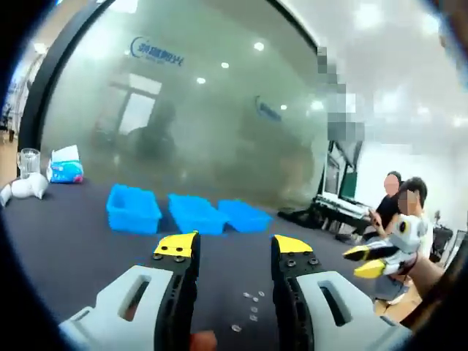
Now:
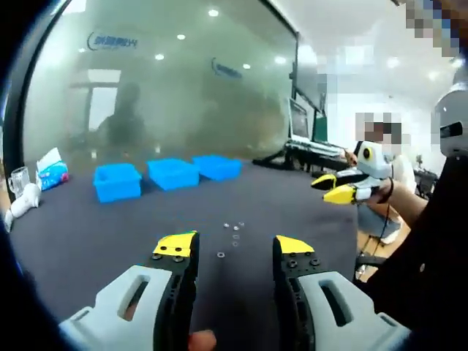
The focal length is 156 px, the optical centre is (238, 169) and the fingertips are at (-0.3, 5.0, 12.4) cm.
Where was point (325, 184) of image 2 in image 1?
[356, 255]
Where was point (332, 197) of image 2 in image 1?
[362, 271]
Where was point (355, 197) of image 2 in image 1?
[383, 272]
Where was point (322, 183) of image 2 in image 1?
[353, 253]
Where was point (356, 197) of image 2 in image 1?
[384, 271]
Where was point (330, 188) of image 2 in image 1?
[360, 259]
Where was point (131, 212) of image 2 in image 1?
[142, 252]
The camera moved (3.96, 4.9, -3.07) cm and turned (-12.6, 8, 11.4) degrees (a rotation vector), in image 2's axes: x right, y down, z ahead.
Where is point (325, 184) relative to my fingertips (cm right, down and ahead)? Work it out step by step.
Match in image 1: (356, 255)
Lens distortion: too large to triangulate
Depth ≈ 28.1 cm
Right of the camera ≈ 17.7 cm
Down from the camera ≈ 3.1 cm
Offset = (right, down, depth) − fingertips = (17.7, 3.1, 28.1) − (-0.3, 5.0, 12.4) = (18.0, -1.9, 15.7) cm
Between the fingers? no
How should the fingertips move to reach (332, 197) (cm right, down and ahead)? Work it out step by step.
Match in image 1: (362, 271)
Lens distortion: too large to triangulate
Depth ≈ 22.1 cm
Right of the camera ≈ 15.5 cm
Down from the camera ≈ 4.6 cm
Offset = (right, down, depth) − fingertips = (15.5, 4.6, 22.1) − (-0.3, 5.0, 12.4) = (15.8, -0.4, 9.7) cm
Between the fingers? no
